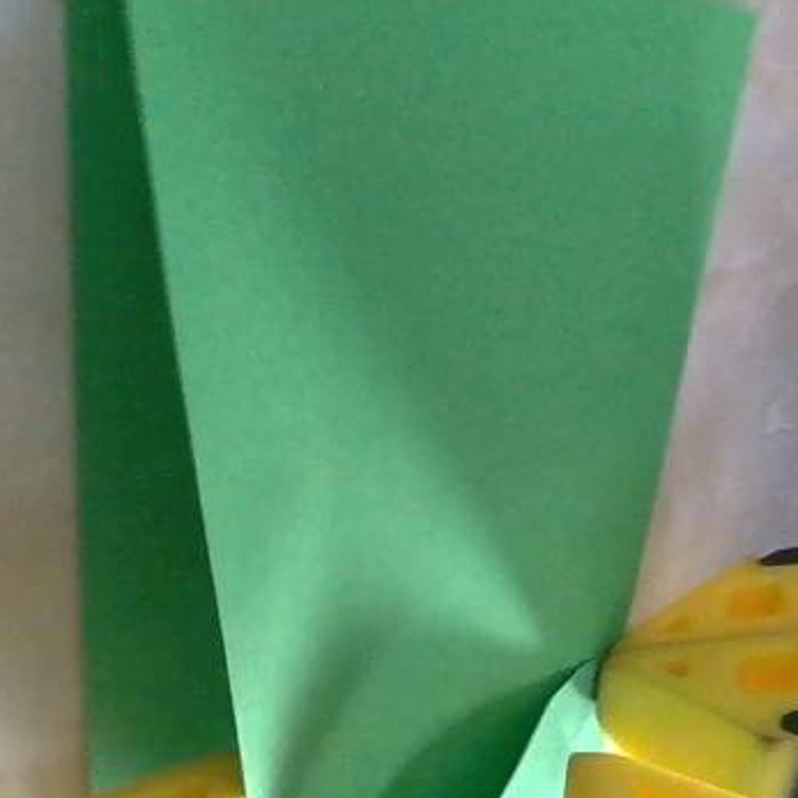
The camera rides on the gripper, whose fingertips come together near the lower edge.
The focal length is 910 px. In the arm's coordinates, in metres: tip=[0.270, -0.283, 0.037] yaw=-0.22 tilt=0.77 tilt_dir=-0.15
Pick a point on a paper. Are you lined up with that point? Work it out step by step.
Paper: pixel (431, 320)
Where the gripper would land if lowered vertically: (301, 703)
Gap right in the picture ≈ 0.022 m
Gap up in the picture ≈ 0.043 m
Picture right, in the arm's axes = (cos(yaw), sin(yaw)) = (cos(-0.22), sin(-0.22)) = (0.976, -0.218)
Picture up, in the arm's axes = (-sin(yaw), cos(yaw)) = (0.218, 0.976)
Move = gap right × picture right + gap up × picture up = 0.022 × (0.976, -0.218) + 0.043 × (0.218, 0.976) = (0.031, 0.037) m
Target = tip + move = (0.270, -0.283) + (0.031, 0.037) = (0.301, -0.246) m
Length of the move = √(0.031² + 0.037²) = 0.048 m
Lined up (within 0.02 m)? 0.048 ≥ 0.02, so no
